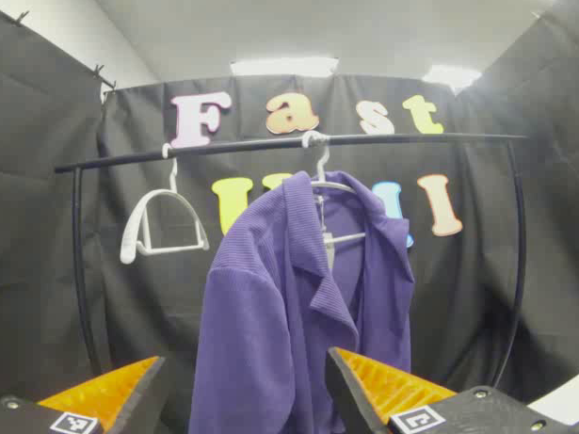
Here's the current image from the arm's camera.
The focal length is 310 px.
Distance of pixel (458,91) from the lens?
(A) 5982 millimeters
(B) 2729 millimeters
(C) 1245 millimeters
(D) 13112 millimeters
C

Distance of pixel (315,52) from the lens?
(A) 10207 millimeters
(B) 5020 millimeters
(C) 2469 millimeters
C

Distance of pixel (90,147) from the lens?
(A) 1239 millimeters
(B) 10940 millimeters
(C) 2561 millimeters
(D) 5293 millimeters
A

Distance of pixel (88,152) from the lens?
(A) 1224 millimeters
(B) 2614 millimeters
A

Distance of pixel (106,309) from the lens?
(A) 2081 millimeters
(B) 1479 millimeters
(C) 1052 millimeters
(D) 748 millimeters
C

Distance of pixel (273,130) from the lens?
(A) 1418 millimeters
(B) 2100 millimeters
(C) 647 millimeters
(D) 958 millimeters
A

